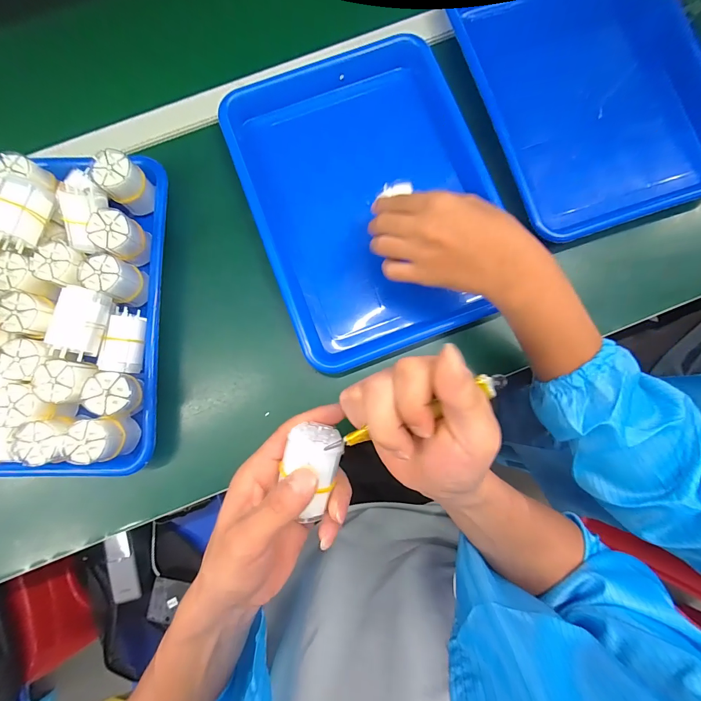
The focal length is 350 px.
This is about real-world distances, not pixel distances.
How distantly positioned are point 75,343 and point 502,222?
0.380 metres

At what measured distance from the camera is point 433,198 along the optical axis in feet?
0.904

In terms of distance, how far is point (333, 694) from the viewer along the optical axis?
228 millimetres

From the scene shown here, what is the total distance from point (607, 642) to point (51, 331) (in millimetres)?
494

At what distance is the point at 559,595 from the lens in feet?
0.968

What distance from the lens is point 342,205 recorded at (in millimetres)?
413

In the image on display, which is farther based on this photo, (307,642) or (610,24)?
(610,24)

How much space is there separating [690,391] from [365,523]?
0.436 metres

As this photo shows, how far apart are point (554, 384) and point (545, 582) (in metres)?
0.168

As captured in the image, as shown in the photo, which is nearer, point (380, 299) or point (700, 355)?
point (380, 299)

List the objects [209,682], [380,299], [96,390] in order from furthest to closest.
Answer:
[380,299], [96,390], [209,682]

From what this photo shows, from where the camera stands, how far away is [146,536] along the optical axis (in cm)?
64.4

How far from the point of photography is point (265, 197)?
1.250 feet

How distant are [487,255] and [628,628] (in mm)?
276

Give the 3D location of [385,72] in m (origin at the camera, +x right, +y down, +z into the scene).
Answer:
(0.041, -0.324, 0.405)

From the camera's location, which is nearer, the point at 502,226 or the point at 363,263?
the point at 502,226

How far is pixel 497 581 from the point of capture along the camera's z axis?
0.292 meters

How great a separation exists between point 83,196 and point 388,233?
295 millimetres

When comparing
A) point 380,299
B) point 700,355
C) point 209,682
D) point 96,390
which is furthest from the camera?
point 700,355

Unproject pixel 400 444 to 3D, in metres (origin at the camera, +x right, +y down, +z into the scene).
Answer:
(0.029, 0.055, 0.203)

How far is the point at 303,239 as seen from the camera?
38.4 cm

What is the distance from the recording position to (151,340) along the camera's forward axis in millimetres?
351

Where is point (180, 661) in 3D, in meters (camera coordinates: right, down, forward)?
(-0.121, 0.221, 0.247)
